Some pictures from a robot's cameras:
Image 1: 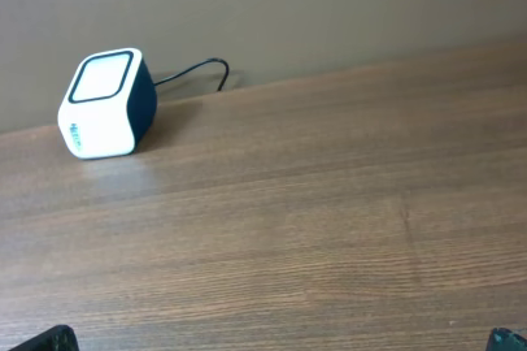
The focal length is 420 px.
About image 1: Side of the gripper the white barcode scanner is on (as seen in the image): left
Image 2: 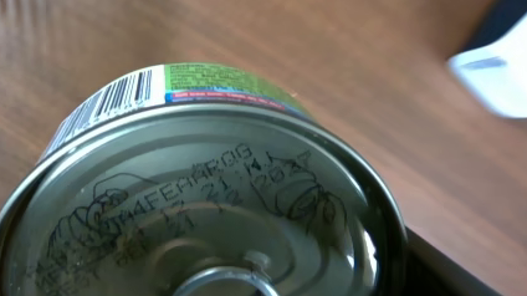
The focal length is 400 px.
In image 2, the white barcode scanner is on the right.
